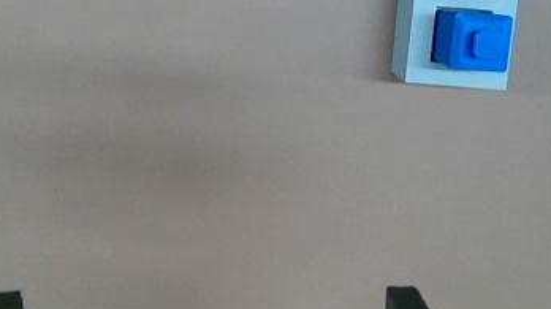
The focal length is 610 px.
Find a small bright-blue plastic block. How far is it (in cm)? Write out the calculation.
Pixel: (472, 38)
Endpoints: (434, 38), (510, 42)
Size in the image = √((510 - 434)² + (42 - 38)²) = 76 px
Real size ≈ 6.2 cm
Depth = focal length × real size / size in the image = 610 × 6.2 / 76 = 49.8 cm
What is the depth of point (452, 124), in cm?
63.4
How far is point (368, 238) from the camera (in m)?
0.66
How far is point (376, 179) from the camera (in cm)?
64.6
